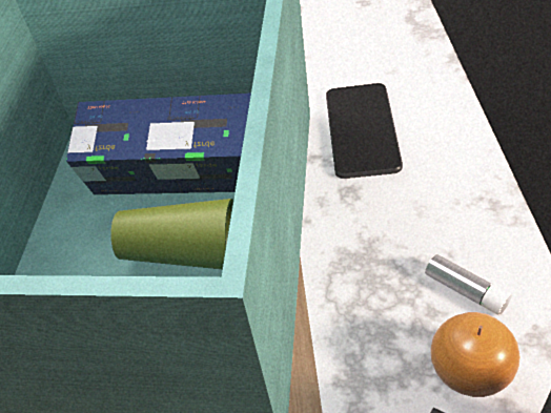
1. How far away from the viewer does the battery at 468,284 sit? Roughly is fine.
0.56 m
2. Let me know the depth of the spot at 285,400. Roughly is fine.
0.51 m
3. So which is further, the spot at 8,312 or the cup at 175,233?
the cup at 175,233
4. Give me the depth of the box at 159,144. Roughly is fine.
0.64 m
